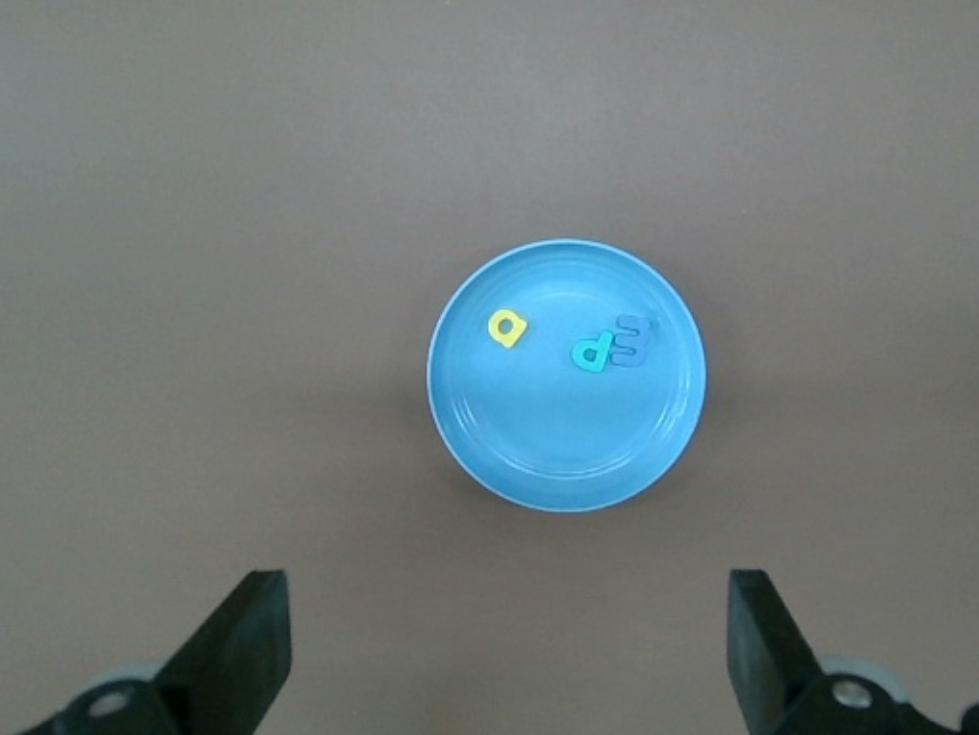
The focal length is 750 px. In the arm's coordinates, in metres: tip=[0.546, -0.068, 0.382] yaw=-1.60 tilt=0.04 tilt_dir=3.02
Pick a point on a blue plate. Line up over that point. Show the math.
Blue plate: pixel (566, 420)
Going straight down, the gripper lands at: (546, 320)
Gap right in the image ≈ 0.013 m
Gap up in the image ≈ -0.075 m
Image right, in the arm's axes = (cos(yaw), sin(yaw)) = (cos(-1.60), sin(-1.60)) = (-0.029, -1.000)
Image up, in the arm's axes = (-sin(yaw), cos(yaw)) = (1.000, -0.029)
Move = gap right * image right + gap up * image up = 0.013 * (-0.029, -1.000) + (-0.075) * (1.000, -0.029) = (-0.075, -0.011) m
New position = tip + move = (0.546, -0.068) + (-0.075, -0.011) = (0.471, -0.079) m
Distance to move = sqrt((-0.075)^2 + (-0.011)^2) = 0.076 m
Lined up to begin with (within 0.02 m)? 0.076 >= 0.02, so no
